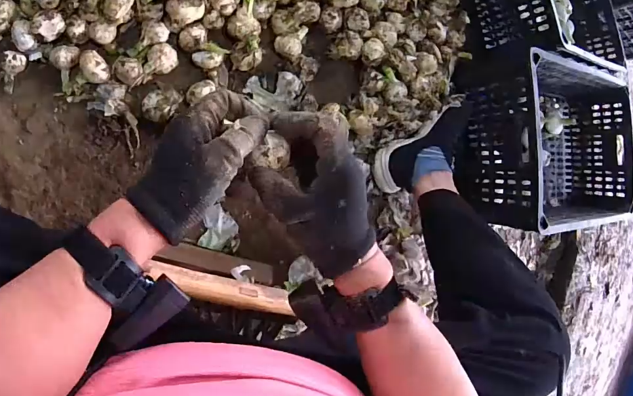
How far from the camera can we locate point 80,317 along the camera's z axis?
0.760 feet

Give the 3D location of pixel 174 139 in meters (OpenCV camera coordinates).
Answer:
(-0.101, -0.043, 0.276)

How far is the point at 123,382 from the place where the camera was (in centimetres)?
24.9

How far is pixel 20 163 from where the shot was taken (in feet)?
1.560

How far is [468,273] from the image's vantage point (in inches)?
19.41

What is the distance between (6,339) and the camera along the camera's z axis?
0.198m

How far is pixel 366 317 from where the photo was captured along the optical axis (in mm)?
335

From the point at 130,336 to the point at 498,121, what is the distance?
677 millimetres

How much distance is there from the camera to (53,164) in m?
0.501

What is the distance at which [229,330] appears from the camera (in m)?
0.456

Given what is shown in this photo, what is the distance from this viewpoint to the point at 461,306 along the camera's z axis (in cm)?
47.3

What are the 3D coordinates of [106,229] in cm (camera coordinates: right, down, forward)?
(-14.3, 2.2, 24.9)

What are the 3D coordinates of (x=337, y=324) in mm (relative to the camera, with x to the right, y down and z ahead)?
(23, 116, 363)
